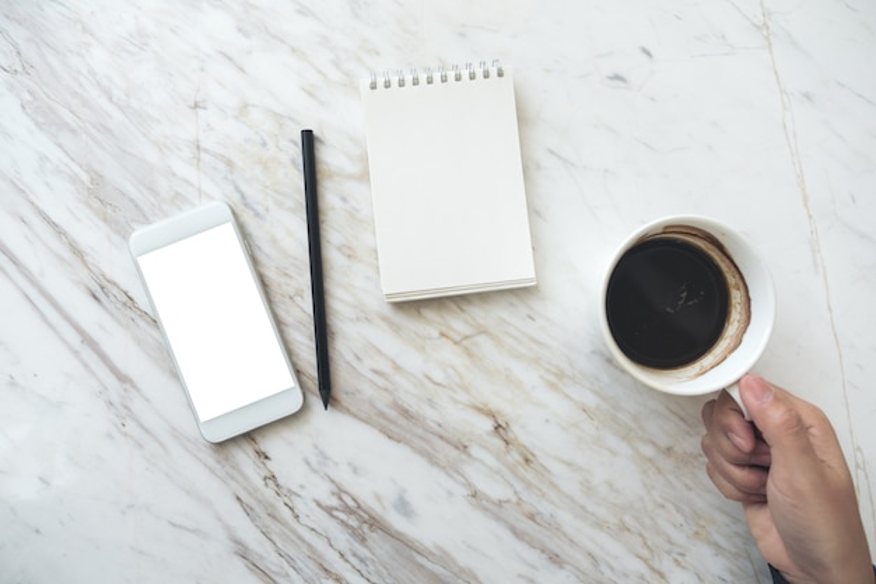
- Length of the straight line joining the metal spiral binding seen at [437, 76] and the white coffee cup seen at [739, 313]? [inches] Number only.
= 9.0
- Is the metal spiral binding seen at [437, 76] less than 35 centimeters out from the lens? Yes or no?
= No
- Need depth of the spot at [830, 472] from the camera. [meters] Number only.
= 0.447
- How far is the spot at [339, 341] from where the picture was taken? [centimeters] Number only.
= 51.4
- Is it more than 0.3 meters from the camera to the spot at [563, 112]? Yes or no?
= Yes
